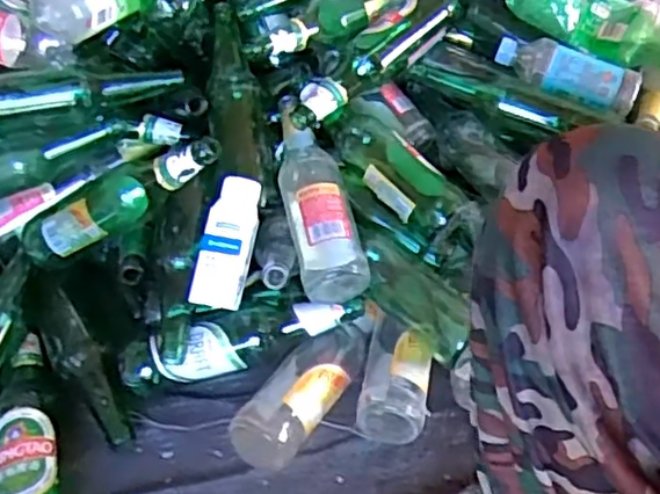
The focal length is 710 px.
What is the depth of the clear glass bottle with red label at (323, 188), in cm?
80.0
